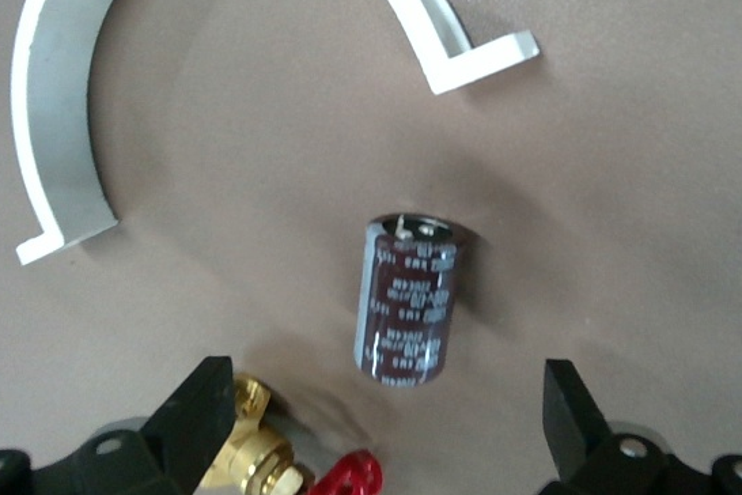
which way to nudge the arm for the white curved bracket at (78, 33), left or right
Left

Approach-axis distance from fingertips to the white curved bracket at (78, 33), please.
Roughly 29 mm

Guess how far the electrolytic capacitor at (408, 297) is from the lens.
Roughly 153 mm

How far should the hand move laterally to line up with the electrolytic capacitor at (408, 297)?
Right 7 mm

